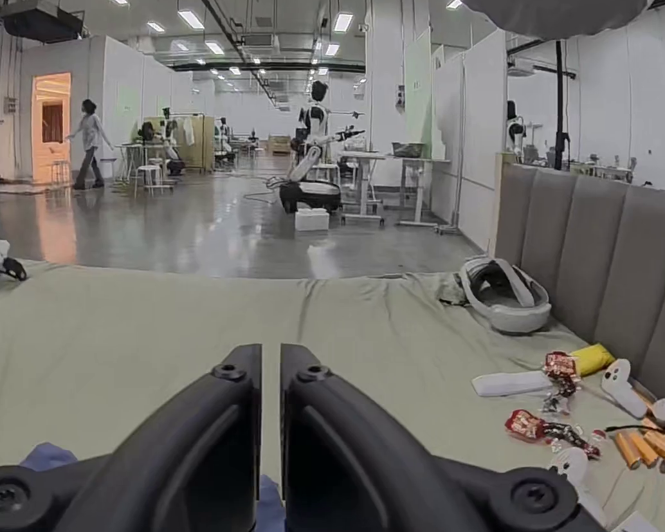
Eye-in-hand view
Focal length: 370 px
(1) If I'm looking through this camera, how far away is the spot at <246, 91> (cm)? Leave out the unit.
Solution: 674.8
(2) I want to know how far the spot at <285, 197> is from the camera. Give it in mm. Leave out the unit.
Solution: 4151
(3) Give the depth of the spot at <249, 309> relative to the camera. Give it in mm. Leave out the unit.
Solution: 865
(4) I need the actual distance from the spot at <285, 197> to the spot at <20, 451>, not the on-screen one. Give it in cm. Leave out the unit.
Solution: 396.7
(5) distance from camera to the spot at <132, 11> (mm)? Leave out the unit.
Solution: 5502
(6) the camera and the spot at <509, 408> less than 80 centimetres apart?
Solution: Yes.
